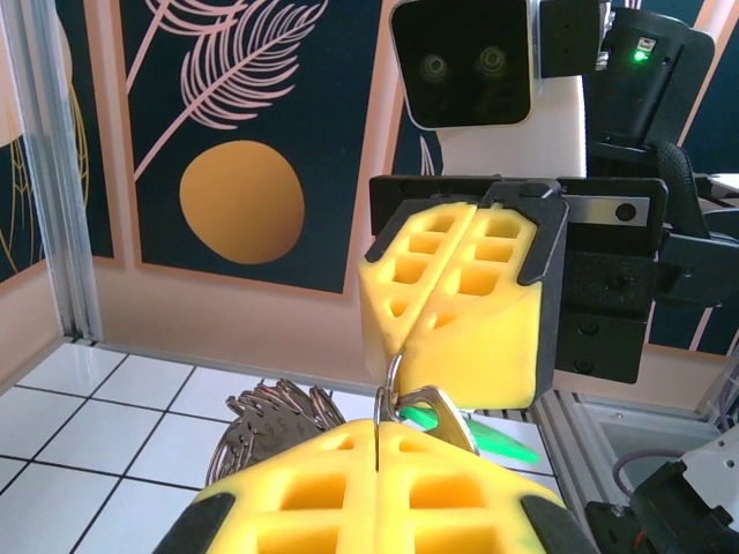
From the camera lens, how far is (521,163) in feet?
0.526

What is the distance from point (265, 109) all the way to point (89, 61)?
22.5cm

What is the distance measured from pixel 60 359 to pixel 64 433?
147mm

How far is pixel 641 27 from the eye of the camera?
0.600 ft

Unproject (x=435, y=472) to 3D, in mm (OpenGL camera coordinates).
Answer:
(11, -30, -71)

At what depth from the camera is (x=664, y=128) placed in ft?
0.694

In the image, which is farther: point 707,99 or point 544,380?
point 707,99

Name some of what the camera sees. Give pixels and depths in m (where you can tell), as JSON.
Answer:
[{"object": "keyring", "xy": [393, 379]}, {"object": "key", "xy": [452, 420], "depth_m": 0.102}]

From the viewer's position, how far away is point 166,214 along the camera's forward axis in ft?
2.136

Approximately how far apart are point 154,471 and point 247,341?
0.267 m

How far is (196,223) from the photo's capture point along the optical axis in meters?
0.654

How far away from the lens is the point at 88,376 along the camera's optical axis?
0.609 m

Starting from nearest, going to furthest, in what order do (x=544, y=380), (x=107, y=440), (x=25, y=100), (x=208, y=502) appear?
(x=208, y=502), (x=544, y=380), (x=107, y=440), (x=25, y=100)

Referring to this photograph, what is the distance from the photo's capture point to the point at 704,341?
680 millimetres

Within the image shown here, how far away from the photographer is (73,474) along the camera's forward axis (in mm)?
480

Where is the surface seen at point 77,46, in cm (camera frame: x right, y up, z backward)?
(-35.7, 28.8, -55.9)

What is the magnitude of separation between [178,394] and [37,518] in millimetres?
200

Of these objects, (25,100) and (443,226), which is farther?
(25,100)
